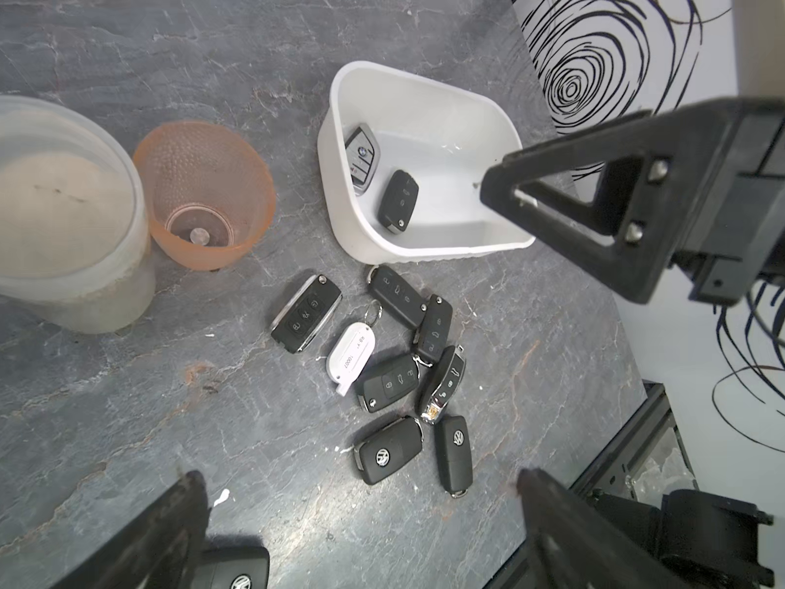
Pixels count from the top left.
Question: Would pushing the black car key at pixel (383, 452) to the left, as seen from the camera, move it toward the orange cup?
Answer: yes

Question: Measuring in pixels up from the bottom edge of the photo, is the orange cup at a greater height than the black car key at pixel (383, 452)?
Answer: yes

Question: If you number the objects in this photo along a horizontal line so that the orange cup gets a larger number than the black car key at pixel (383, 452), do you start counting from the right or left?
Answer: right

Question: Cropping away the upper part of the picture bit by bit, which of the orange cup or the black car key at pixel (383, 452) is the last to remain?
Answer: the black car key

